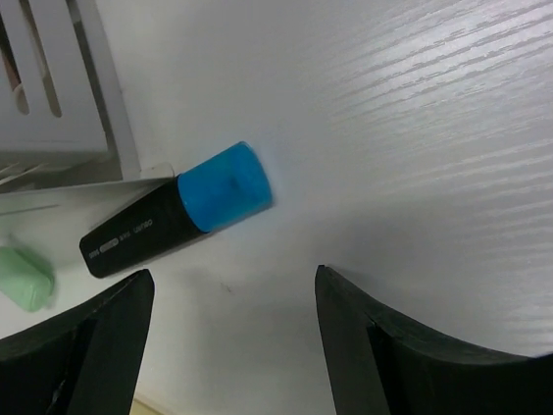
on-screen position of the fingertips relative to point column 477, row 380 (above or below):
above
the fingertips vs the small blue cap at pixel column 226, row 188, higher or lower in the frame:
lower
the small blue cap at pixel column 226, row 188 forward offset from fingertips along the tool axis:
2.8 cm
